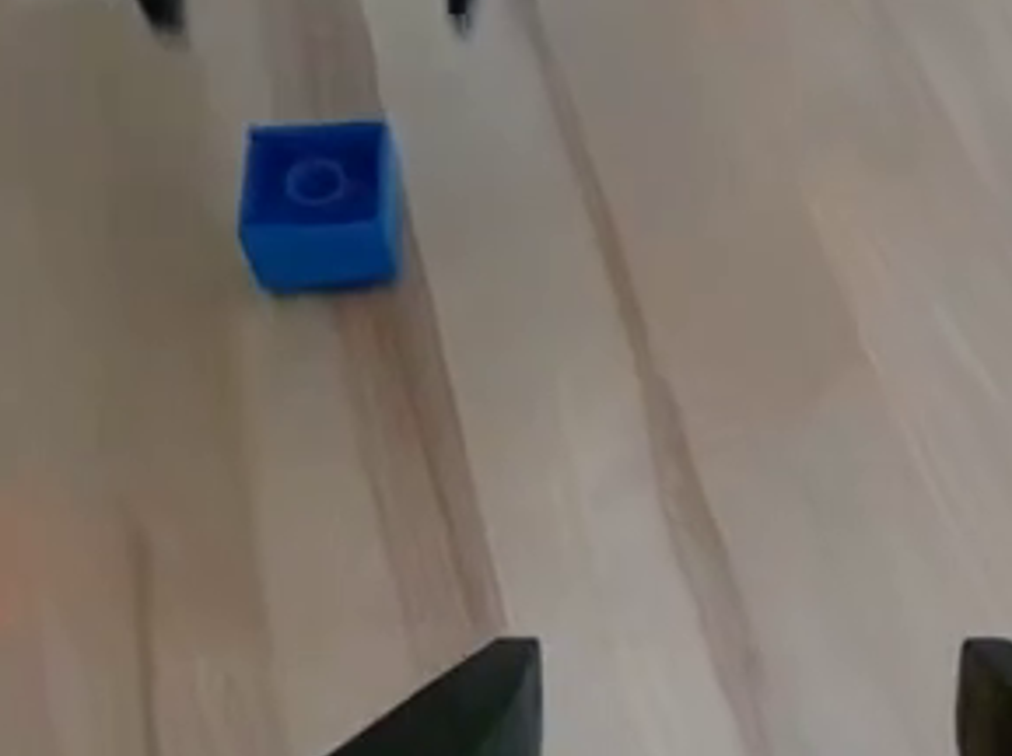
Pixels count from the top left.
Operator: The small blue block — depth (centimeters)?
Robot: Close to 24.9 cm.
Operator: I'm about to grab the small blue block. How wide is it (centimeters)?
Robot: Looks like 3.4 cm.
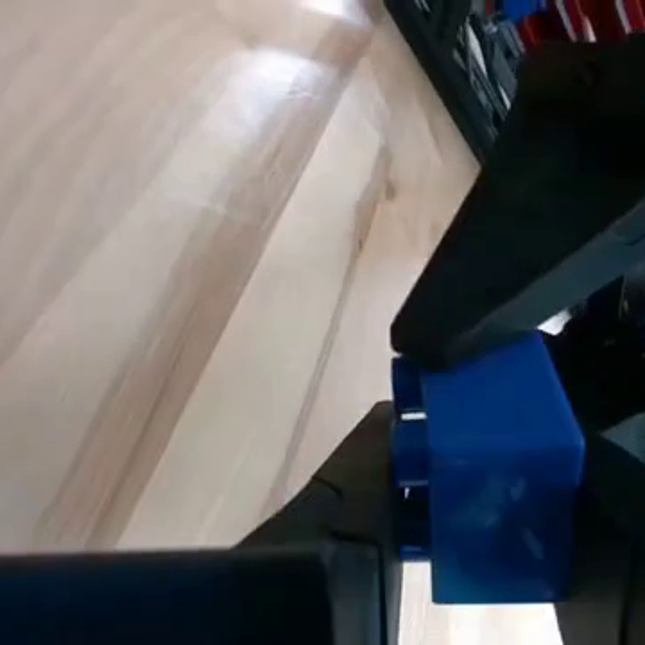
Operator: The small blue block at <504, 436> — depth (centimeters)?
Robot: Close to 7.4 cm.
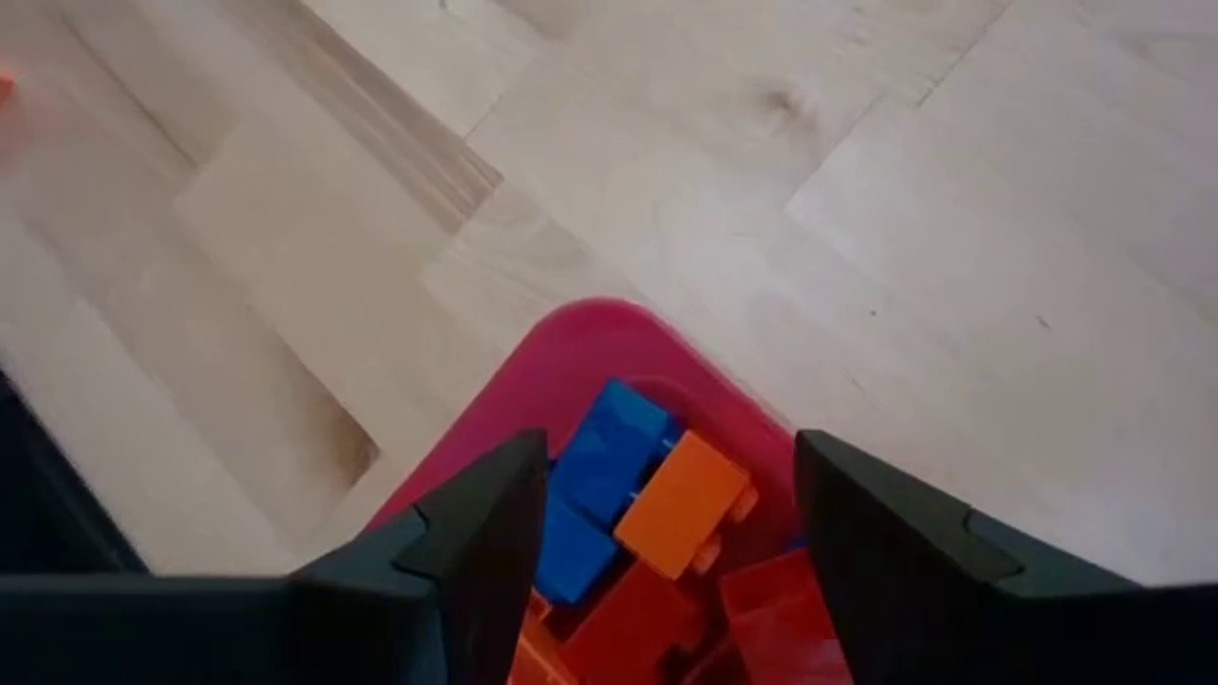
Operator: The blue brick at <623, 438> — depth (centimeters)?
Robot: Close to 14.8 cm.
